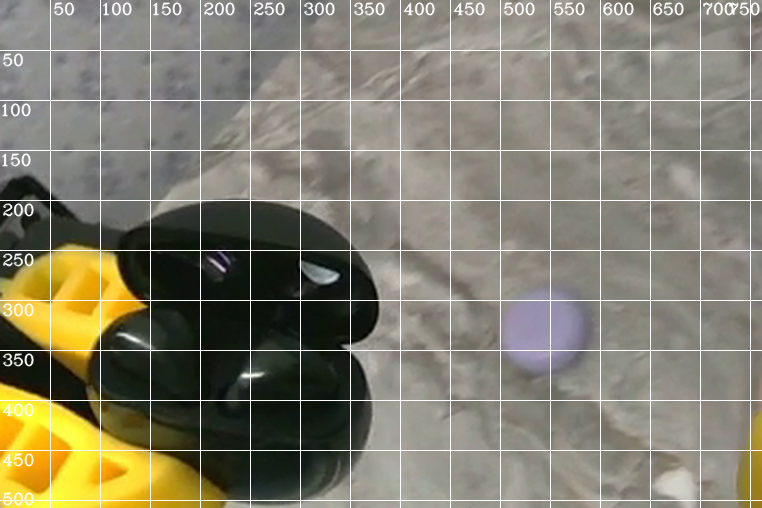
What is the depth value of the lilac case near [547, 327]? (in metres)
0.470
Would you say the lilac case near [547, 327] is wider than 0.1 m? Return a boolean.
false
